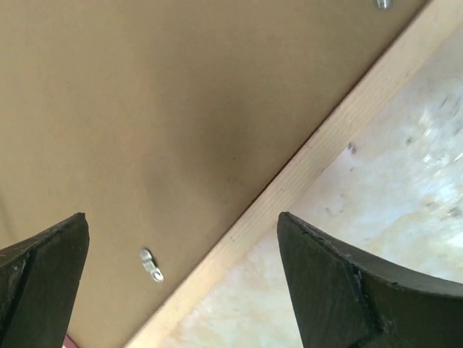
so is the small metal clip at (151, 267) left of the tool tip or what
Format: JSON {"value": true}
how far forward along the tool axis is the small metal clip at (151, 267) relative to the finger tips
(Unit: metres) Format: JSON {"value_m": 0.01}
